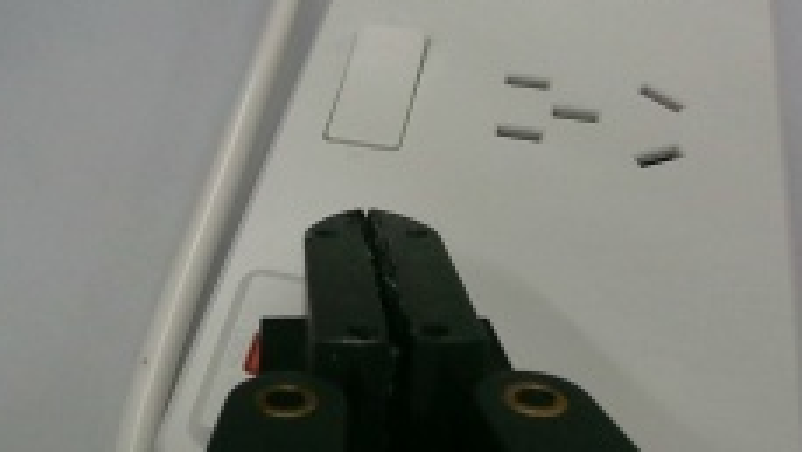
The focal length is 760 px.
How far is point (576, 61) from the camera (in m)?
0.141
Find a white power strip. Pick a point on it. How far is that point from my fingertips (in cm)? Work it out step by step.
Where the fingertips would meet: at (360, 271), depth ~ 11.2 cm
White power strip: at (534, 96), depth ~ 13.7 cm
Ahead = object depth - fingertip depth = 13.7 - 11.2 = 2.5 cm
Right of the fingertips ~ 3.3 cm
Down from the fingertips ~ -3.0 cm
Straight-line distance = sqrt(ahead**2 + right**2 + down**2) = sqrt(2.5**2 + 3.3**2 + (-3.0)**2) = 5.1 cm
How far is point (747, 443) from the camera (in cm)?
9.9
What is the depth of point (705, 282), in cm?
11.3
